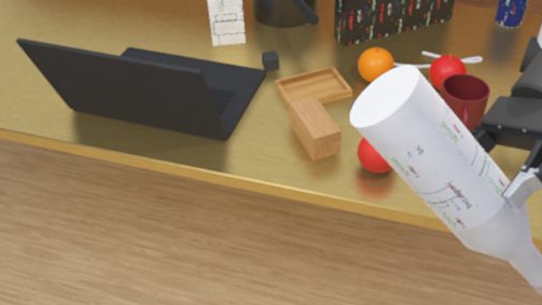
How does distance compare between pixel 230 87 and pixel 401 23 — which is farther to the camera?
pixel 401 23

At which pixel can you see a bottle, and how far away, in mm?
(448, 170), 496 mm

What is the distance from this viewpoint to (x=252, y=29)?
1.346 meters

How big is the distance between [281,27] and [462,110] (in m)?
0.533

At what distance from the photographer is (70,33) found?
4.462 ft

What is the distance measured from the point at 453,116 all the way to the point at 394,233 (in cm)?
118.8

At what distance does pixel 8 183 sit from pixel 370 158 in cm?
135.9

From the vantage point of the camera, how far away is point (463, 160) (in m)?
0.497

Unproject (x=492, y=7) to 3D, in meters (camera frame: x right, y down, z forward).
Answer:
(0.665, -0.434, 1.632)

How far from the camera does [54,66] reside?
3.268ft

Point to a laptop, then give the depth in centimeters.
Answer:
(149, 87), 96.0 centimeters

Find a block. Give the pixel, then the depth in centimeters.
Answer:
(315, 127), 99.4 centimeters

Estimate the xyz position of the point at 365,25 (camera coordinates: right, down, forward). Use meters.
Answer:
(0.217, -0.289, 1.260)

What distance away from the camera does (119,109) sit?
3.517 feet

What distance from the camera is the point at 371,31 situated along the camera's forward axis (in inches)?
50.32

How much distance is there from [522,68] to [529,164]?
0.541 meters

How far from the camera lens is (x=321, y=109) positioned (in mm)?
1030

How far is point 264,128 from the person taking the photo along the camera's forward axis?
1.081 m

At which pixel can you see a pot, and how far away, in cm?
(283, 3), 129.9 cm
